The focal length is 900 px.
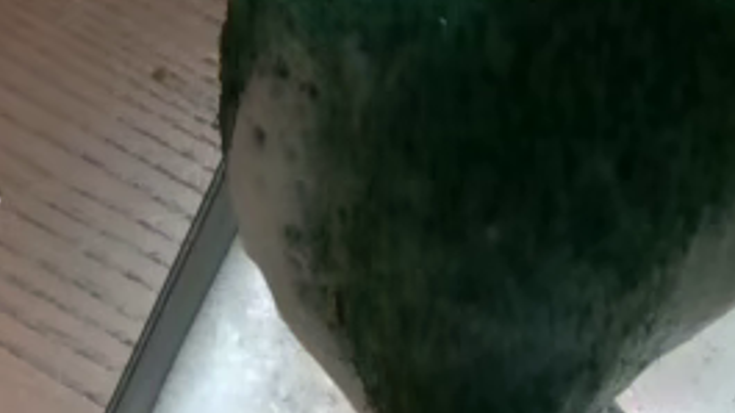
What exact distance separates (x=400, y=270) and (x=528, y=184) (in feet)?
0.042

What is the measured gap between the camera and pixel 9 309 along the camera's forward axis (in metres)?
0.197

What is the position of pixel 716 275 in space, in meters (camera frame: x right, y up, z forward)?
(0.033, -0.007, 0.081)

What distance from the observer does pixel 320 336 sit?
84 millimetres

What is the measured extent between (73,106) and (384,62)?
124 millimetres

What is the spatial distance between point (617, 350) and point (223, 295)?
0.119m

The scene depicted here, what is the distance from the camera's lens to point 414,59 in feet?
0.239

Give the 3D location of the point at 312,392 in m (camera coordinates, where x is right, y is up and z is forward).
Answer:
(-0.011, -0.037, 0.187)

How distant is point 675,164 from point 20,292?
15.6 cm

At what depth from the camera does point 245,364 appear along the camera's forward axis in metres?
0.188

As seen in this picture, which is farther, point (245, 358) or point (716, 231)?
point (245, 358)

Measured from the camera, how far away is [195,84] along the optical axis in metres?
0.178

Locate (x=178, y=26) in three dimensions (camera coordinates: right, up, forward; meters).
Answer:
(-0.036, 0.035, 0.175)

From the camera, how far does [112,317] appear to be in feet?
0.639

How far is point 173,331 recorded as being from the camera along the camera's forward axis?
190 mm

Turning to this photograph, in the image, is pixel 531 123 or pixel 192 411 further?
pixel 192 411

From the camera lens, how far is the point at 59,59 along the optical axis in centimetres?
18.0

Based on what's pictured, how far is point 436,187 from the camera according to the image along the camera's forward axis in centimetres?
7.4
